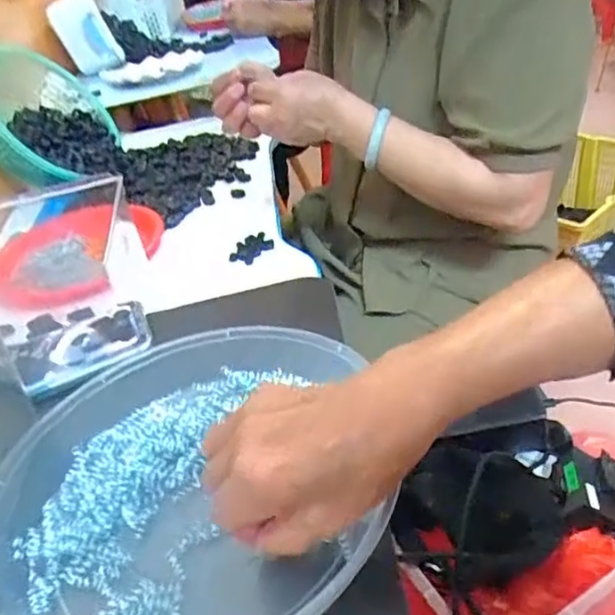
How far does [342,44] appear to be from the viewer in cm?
85.9

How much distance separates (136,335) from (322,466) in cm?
28.6

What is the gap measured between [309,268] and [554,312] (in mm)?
483

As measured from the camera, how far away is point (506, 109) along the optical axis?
2.944 ft

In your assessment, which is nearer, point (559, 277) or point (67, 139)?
point (559, 277)

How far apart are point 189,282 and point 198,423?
0.397 metres

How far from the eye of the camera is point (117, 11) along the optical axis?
1612 millimetres

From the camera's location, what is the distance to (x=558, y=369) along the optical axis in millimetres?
296

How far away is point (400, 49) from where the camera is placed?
773mm

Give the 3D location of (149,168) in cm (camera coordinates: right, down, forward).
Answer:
(-26.1, -23.2, 108.6)

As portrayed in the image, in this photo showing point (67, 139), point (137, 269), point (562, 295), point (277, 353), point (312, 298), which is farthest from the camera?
point (67, 139)

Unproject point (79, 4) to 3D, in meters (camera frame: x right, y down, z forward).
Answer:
(-0.471, -0.633, 1.388)

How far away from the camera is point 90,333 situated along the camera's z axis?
523 millimetres

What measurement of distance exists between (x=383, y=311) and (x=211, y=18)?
116.2 cm

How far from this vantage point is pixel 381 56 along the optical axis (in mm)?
804

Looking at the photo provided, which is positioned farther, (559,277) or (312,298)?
(312,298)

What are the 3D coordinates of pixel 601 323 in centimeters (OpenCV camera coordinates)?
(14.9, 0.8, 29.3)

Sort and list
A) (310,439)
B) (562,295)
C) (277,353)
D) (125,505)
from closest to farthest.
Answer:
(310,439) < (562,295) < (125,505) < (277,353)

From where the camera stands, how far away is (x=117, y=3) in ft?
5.262

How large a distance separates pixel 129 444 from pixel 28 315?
0.452 metres

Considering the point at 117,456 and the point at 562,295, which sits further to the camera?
the point at 117,456

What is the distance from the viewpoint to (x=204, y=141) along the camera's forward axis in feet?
3.812

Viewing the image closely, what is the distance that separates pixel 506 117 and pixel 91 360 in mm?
716
